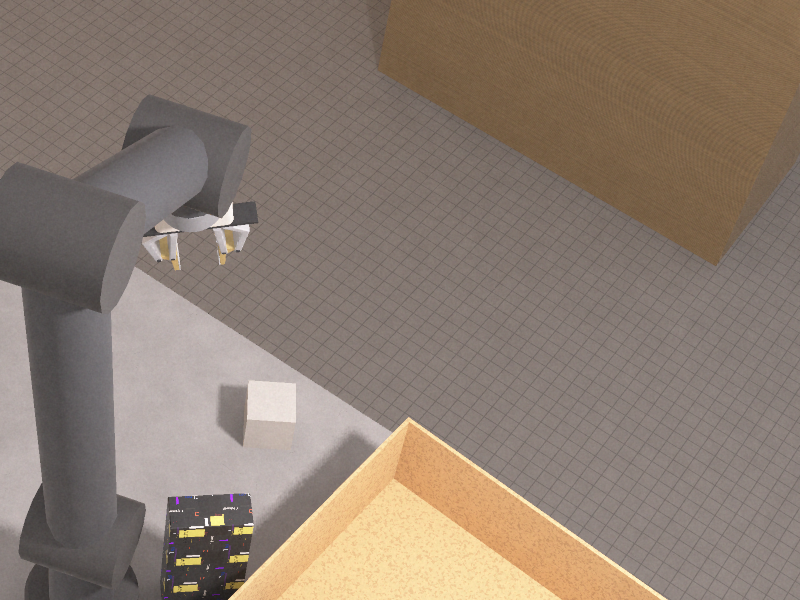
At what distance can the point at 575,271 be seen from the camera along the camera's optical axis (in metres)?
3.498

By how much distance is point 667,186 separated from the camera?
3507 millimetres

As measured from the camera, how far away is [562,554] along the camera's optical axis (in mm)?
1878

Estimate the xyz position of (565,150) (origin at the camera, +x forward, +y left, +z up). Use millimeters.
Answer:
(3611, -356, 322)

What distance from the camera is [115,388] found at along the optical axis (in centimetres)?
202.6

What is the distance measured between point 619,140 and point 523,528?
5.724ft

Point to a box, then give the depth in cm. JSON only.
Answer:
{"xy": [206, 546], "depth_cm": 175.0}

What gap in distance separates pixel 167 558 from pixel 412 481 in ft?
1.132

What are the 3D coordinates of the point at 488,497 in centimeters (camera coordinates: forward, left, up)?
(190.3, -10.0, -22.4)

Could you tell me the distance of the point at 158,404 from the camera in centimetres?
202.0

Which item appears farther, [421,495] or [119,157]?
[421,495]

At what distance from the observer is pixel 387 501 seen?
197.9cm

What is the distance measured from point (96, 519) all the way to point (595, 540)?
5.267 ft

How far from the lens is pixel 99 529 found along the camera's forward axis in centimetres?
165.1

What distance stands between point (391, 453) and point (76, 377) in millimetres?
595

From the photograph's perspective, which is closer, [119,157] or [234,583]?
[119,157]

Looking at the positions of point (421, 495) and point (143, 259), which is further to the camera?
point (143, 259)

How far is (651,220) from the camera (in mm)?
3591
